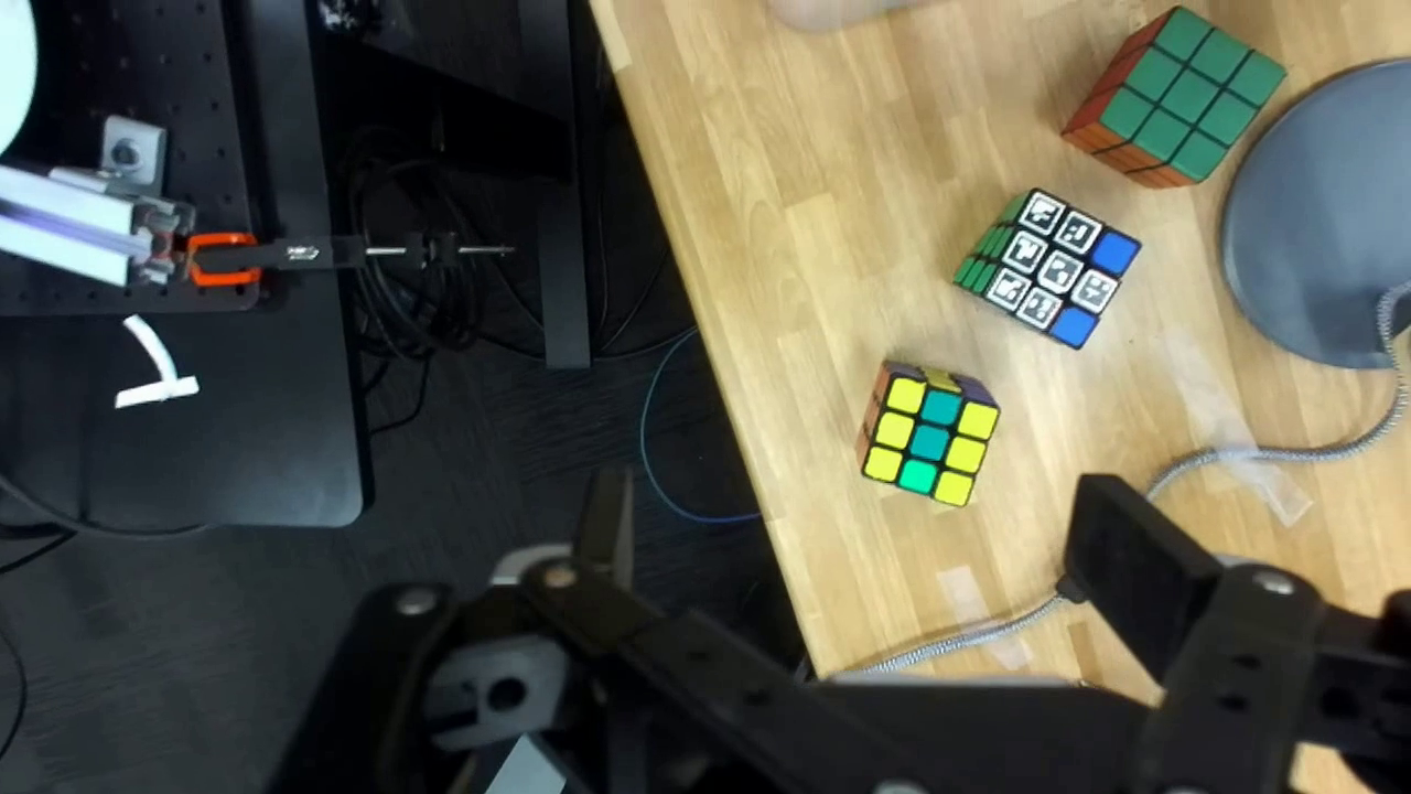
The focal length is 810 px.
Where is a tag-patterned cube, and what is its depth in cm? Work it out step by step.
Location: (1045, 266)
Endpoints: (1017, 318), (1076, 209)
Span in the image = √((1076 - 1017)² + (318 - 209)²) = 124 px
Real span ≈ 5.4 cm
Depth = focal length × real span / span in the image = 810 × 5.4 / 124 = 35.3 cm
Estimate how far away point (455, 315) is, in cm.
61.9
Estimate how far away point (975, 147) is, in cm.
42.0
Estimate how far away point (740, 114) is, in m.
0.43
